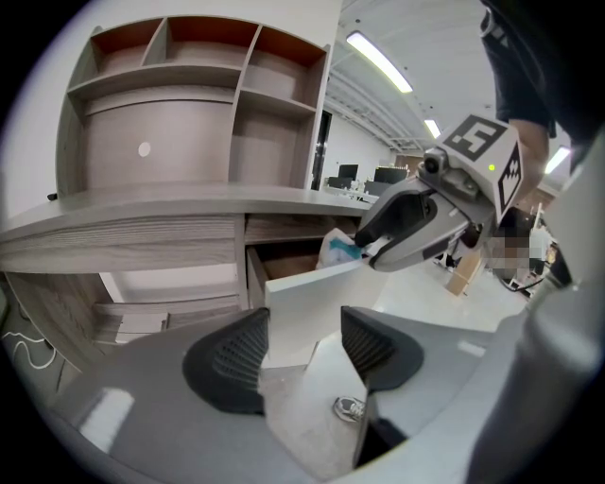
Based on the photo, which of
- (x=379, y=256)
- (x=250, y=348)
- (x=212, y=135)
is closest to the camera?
(x=250, y=348)

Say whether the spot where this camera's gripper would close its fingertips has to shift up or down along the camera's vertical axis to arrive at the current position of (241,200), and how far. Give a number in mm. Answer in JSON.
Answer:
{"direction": "up", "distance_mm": 84}

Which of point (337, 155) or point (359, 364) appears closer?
point (359, 364)

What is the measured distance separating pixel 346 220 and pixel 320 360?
77.4 cm

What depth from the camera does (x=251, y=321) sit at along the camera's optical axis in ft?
0.22

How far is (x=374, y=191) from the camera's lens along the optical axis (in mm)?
2297

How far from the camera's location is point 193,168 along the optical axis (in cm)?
38.1

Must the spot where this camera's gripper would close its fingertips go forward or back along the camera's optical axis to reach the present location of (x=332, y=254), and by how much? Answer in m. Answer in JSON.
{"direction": "forward", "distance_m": 0.046}

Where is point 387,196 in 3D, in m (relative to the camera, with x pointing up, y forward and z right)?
(0.056, 0.166, 0.109)

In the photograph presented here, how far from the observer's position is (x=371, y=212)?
0.560 feet

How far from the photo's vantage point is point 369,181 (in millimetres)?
2391

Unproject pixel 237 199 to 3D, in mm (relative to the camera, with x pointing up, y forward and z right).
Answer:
(31, 104, -52)

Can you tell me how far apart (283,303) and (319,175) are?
376.9 centimetres

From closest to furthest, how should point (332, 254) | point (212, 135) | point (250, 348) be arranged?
point (250, 348) → point (332, 254) → point (212, 135)

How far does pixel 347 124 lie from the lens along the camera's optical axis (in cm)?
317.5

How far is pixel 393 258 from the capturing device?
0.381ft

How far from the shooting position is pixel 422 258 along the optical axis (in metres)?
0.10

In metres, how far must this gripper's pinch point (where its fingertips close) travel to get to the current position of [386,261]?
0.08

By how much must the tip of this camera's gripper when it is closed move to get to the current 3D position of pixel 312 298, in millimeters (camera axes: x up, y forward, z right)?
(4, 5, -1)

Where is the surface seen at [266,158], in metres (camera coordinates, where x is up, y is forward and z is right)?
(0.304, 0.482, -0.141)

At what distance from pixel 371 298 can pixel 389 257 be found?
0.10m

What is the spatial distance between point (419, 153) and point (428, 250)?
5941mm

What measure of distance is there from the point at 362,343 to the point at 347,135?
4.52 meters

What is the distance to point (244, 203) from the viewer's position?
0.11 metres

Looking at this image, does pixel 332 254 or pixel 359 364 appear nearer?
pixel 359 364

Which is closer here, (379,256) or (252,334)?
(252,334)

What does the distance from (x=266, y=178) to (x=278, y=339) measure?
0.53 metres
